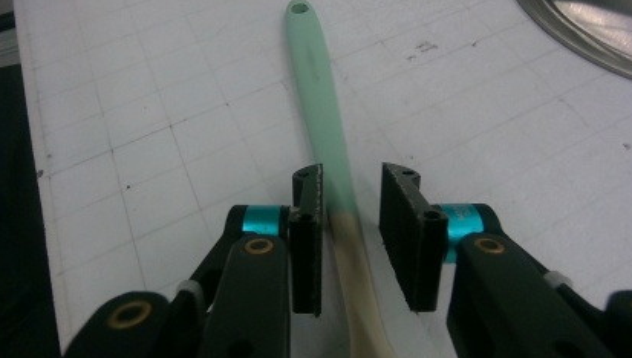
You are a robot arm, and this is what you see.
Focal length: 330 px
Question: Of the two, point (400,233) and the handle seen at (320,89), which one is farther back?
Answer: The handle seen at (320,89) is deeper.

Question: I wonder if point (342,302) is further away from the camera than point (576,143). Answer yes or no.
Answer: No

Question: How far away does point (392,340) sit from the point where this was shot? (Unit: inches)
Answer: 3.7in, roughly.

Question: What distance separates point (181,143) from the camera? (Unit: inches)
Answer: I'd estimate 5.0in.

